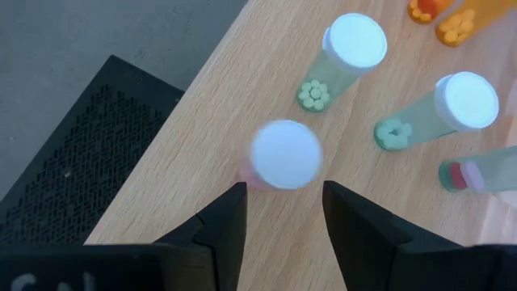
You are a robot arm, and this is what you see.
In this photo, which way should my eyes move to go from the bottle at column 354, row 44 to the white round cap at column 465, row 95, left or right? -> Right.
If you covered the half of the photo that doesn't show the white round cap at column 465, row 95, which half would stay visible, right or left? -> Right.
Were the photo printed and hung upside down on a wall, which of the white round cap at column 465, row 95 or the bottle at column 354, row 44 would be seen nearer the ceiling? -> The white round cap.
